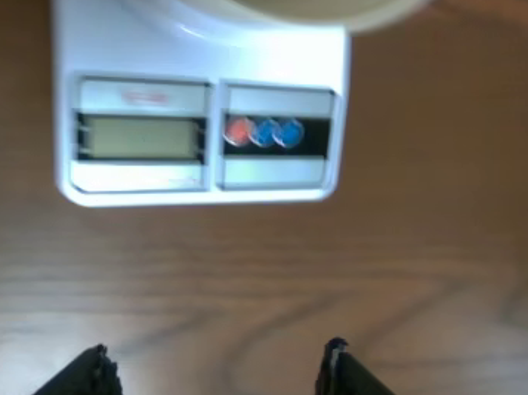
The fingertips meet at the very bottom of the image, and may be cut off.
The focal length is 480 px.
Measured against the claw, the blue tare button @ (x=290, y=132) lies right.
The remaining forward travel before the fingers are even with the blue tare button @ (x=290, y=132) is 18.3 cm.
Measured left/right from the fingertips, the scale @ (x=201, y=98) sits 0.8 cm left.
